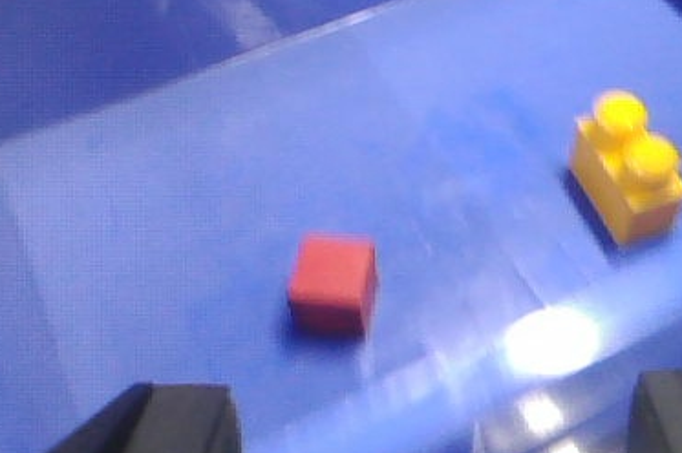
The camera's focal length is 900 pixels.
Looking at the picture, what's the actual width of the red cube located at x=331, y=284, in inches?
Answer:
About 1.5 inches
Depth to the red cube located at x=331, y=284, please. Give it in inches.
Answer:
About 16.0 inches
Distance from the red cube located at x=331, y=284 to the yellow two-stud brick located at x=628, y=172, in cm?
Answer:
About 15.1 centimeters
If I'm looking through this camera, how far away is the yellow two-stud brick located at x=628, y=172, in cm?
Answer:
About 43.4 centimeters
